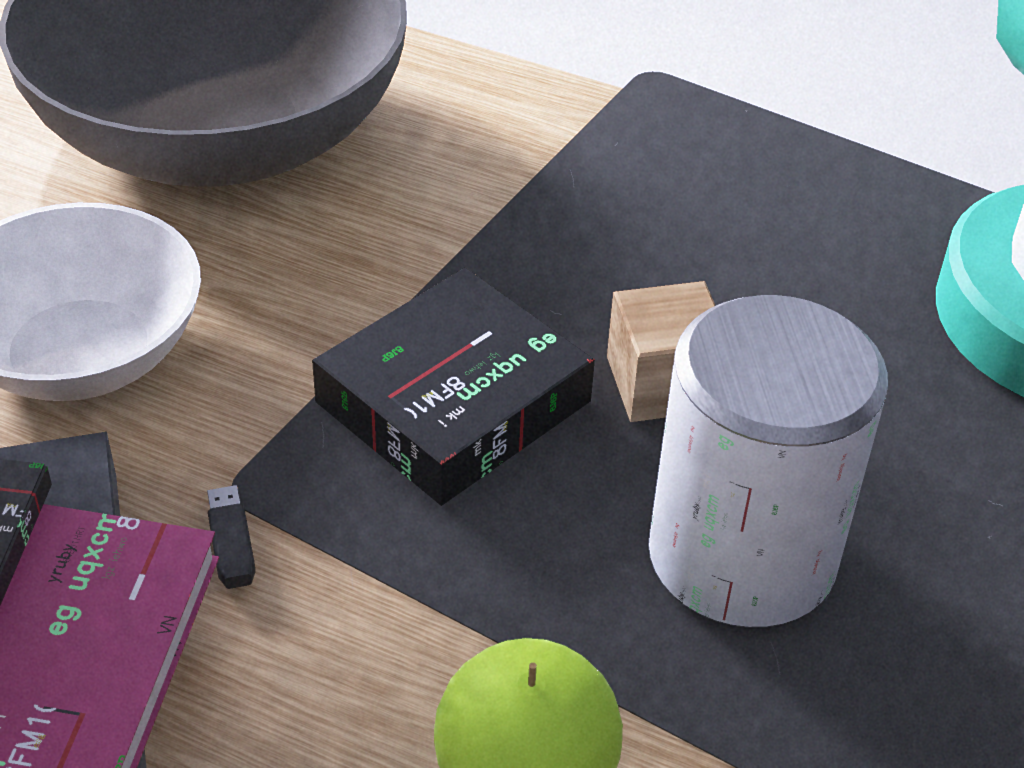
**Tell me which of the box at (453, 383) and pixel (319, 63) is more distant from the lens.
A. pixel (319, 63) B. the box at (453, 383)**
A.

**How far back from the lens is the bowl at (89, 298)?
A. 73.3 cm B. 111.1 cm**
A.

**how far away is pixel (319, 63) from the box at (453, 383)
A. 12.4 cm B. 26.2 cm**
B.

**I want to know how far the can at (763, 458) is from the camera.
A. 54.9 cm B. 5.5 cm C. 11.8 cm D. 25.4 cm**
A.

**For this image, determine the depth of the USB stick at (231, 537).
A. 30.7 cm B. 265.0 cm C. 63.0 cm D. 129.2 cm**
C.

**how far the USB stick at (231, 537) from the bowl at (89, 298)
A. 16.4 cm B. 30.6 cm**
A.

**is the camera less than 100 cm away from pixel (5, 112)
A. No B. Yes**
B.

